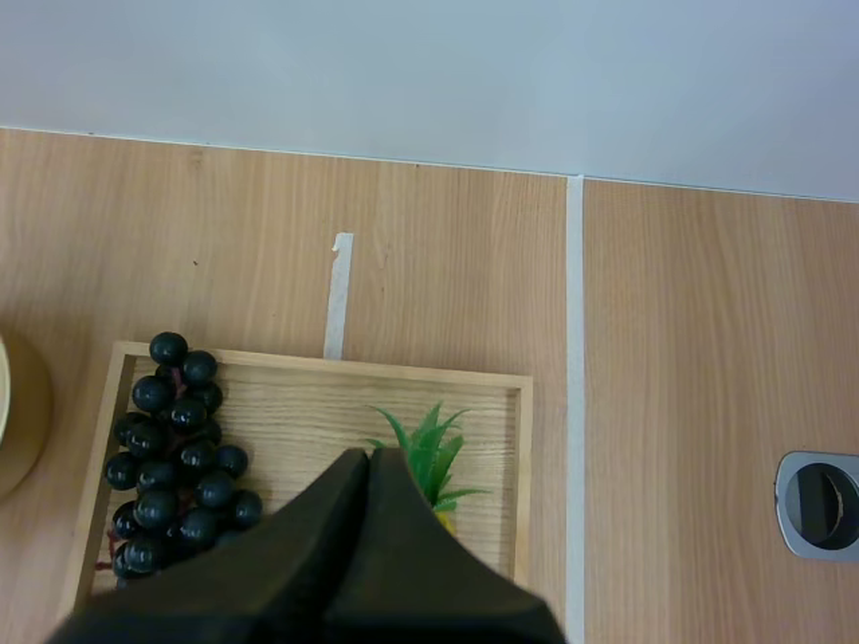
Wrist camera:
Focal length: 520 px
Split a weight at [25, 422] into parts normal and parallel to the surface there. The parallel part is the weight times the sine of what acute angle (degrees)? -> 78
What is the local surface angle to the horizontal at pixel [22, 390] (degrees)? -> 78
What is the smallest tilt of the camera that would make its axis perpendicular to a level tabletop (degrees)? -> 12
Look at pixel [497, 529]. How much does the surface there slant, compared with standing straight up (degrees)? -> 89
